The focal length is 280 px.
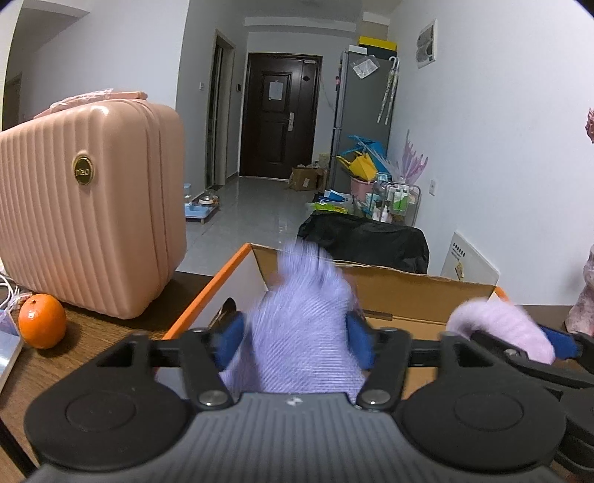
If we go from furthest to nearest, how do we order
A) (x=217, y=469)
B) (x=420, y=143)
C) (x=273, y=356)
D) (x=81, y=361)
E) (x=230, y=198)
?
(x=230, y=198)
(x=420, y=143)
(x=81, y=361)
(x=273, y=356)
(x=217, y=469)

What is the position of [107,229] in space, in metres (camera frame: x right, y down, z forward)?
(-0.168, -0.018, 0.207)

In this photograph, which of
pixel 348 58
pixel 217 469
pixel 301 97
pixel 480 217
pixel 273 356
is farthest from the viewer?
pixel 301 97

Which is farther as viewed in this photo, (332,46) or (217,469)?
(332,46)

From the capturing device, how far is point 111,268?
225mm

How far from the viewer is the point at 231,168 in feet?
13.393

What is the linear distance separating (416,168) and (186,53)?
222.1cm

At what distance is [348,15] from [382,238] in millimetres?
3732

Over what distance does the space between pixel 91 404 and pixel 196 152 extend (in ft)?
10.210

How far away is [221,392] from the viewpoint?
6.2 cm

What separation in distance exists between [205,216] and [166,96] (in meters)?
1.195

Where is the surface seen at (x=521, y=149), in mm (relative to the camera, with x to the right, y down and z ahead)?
(815, -360, 708)

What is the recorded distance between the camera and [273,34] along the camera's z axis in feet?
11.201

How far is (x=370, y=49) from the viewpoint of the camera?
220.2cm

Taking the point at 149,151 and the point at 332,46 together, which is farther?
the point at 332,46

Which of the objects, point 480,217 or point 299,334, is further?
point 480,217

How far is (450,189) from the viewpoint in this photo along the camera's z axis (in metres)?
1.287

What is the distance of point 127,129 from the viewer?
0.619 feet

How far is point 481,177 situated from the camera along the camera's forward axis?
0.995 metres

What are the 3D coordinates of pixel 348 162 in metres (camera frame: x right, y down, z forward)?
(0.477, -0.772, 2.392)

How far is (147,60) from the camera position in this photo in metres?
1.831

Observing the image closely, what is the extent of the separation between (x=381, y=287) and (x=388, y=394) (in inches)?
10.62

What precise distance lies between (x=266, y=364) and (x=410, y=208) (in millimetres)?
1764
